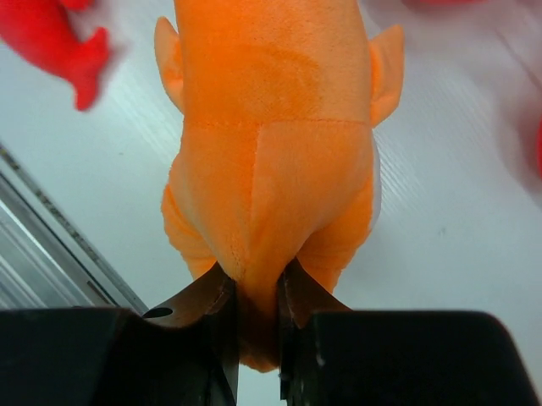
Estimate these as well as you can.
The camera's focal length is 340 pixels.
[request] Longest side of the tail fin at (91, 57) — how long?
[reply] 0.064 m
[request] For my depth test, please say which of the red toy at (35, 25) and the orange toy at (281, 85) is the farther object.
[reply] the red toy
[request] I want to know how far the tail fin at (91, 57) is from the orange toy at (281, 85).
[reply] 0.222 m
